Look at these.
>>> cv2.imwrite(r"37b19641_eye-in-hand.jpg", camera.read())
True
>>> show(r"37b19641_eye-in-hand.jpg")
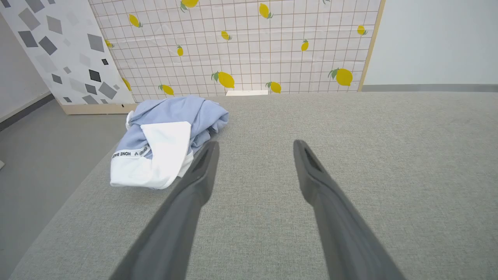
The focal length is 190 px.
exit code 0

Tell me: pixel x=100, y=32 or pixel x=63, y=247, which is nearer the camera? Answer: pixel x=63, y=247
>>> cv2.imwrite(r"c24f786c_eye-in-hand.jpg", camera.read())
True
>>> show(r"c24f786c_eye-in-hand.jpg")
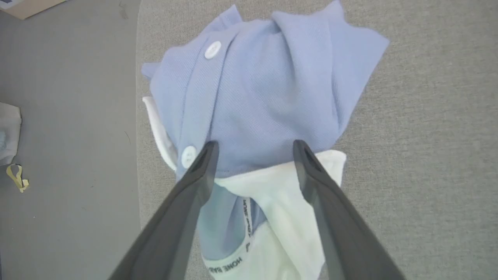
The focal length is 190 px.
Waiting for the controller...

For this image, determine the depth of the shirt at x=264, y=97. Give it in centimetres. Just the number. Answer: 10.9
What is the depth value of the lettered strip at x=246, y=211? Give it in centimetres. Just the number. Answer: 12.4
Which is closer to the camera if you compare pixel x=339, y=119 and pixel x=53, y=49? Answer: pixel x=339, y=119
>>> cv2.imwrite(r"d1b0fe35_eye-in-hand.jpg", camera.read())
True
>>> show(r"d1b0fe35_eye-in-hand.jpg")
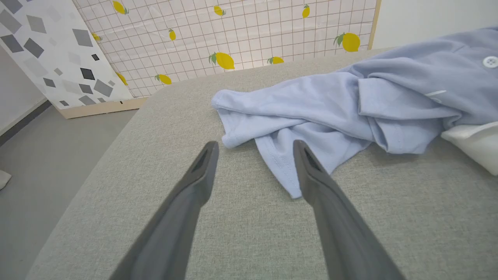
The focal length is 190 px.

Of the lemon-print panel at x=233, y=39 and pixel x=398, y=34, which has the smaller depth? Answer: lemon-print panel at x=233, y=39
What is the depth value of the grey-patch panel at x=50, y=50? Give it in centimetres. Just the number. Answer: 89.4
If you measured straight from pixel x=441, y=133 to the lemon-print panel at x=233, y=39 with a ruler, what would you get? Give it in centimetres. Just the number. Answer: 83.7
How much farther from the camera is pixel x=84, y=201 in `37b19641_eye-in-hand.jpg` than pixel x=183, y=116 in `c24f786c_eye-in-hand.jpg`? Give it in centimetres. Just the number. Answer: 16.0
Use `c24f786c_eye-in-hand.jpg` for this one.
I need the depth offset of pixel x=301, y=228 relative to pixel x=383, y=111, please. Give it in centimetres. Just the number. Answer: -2.9
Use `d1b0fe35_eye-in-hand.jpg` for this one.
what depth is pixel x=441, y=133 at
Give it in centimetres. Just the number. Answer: 18.0
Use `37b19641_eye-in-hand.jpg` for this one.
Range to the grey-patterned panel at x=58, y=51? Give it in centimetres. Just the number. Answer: 95.8
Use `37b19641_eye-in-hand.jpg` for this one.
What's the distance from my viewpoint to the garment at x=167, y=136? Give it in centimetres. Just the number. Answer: 26.9
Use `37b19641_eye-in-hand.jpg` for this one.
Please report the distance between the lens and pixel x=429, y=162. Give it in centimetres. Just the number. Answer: 26.2
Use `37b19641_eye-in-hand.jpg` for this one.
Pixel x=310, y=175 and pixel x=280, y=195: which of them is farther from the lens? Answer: pixel x=280, y=195
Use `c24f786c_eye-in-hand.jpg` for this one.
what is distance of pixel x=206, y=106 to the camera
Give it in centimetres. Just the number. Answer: 10.8
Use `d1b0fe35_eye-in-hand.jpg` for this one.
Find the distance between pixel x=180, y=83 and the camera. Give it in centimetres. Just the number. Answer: 45.8
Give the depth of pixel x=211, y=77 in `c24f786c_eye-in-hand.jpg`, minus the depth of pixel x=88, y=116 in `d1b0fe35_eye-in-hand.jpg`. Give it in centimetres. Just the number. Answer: -107.5
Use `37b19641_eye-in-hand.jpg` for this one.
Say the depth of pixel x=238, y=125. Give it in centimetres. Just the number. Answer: 36.8
